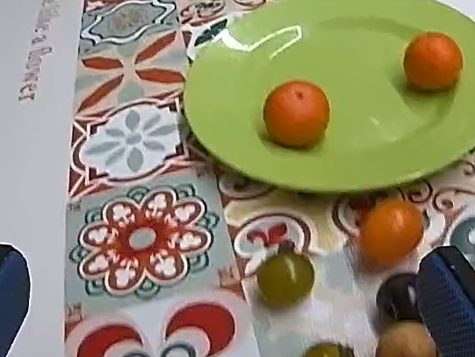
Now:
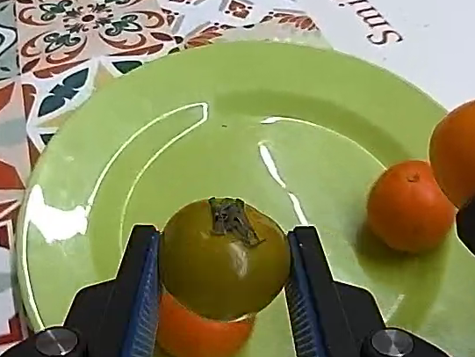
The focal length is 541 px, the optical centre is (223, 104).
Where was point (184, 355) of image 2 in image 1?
[285, 134]
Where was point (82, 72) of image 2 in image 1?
[223, 21]
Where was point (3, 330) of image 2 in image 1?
[172, 151]
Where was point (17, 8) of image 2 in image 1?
out of view
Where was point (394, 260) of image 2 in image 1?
[424, 96]
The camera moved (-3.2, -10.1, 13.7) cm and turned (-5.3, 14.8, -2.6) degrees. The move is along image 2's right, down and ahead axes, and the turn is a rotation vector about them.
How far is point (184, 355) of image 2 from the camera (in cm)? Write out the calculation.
In image 1: (285, 134)
Lens distortion: too large to triangulate
Depth by eye ≈ 17.8 cm
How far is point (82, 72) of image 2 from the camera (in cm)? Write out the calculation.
In image 1: (223, 21)
Lens distortion: small
Without the rotation = (223, 21) rotated by (5.3, -14.8, 2.6) degrees = (84, -38)
Parallax in y = -38 - 72 = -110 px
Pixels from centre = -38 - 104 = -142 px
Depth = (focal length · move down - pixels from centre · move ahead) / parallax = (541 · (-10.1) - (-142) · 13.7) / (-110) = (-5464.1 - (-1945.4)) / (-110) = -3518.7 / (-110) = 32.0 cm
